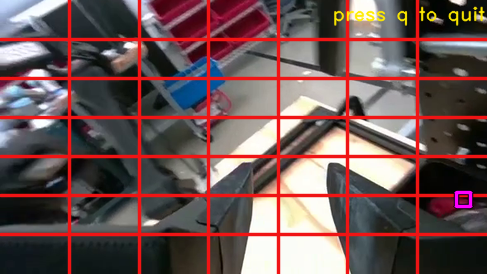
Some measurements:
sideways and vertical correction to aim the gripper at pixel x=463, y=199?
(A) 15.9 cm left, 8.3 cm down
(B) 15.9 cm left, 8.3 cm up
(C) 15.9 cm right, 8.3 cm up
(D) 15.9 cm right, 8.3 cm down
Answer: D
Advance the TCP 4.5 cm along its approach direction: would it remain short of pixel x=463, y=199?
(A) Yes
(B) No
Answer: A
